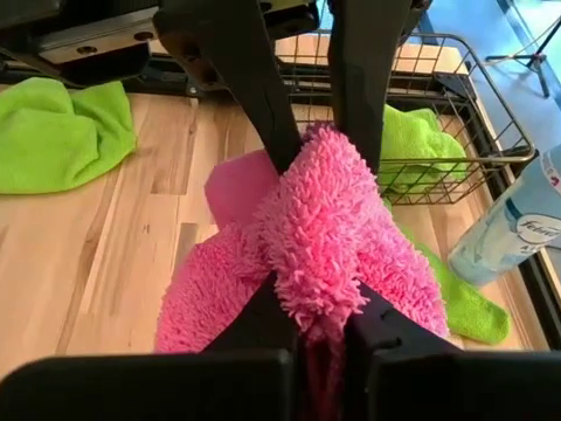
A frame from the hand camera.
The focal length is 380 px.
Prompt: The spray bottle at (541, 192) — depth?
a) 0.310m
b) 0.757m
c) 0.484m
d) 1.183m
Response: a) 0.310m

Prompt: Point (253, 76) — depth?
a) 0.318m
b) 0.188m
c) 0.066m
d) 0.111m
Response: d) 0.111m

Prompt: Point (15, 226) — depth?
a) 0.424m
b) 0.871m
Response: a) 0.424m

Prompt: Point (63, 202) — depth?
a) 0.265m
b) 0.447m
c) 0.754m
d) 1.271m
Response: b) 0.447m

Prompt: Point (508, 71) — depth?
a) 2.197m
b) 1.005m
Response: a) 2.197m

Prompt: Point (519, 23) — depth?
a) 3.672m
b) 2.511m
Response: b) 2.511m

